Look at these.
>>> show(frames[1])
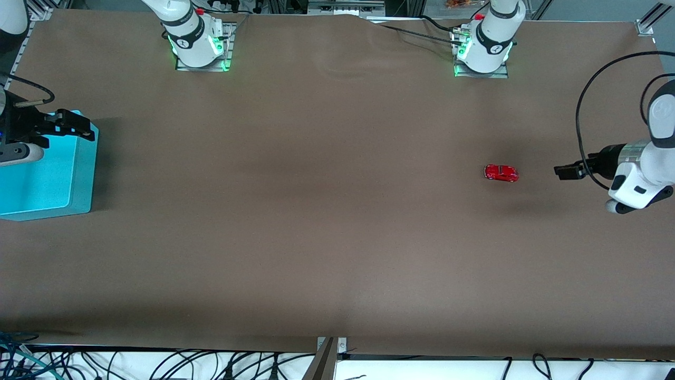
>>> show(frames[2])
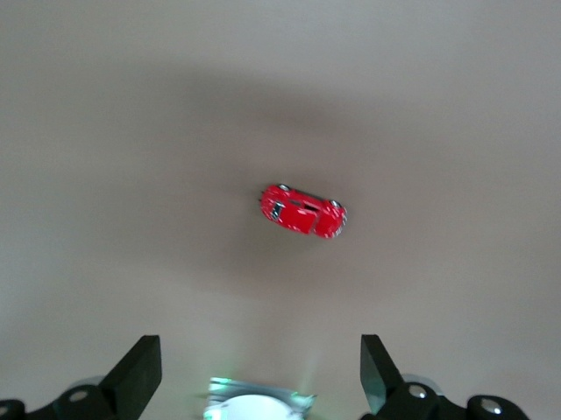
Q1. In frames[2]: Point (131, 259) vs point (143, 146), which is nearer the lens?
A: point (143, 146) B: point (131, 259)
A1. A

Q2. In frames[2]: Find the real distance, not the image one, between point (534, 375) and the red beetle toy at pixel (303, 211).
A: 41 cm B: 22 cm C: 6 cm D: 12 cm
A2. A

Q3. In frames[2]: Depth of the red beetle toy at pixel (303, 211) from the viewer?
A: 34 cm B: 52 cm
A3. A

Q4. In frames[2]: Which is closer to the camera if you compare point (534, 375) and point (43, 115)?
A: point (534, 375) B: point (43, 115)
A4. B

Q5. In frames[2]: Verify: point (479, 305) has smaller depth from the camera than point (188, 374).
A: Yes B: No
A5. A

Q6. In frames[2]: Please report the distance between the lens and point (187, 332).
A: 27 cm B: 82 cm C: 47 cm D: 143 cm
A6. C

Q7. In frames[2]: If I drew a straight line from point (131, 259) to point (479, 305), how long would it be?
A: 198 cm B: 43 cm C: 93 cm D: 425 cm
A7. B

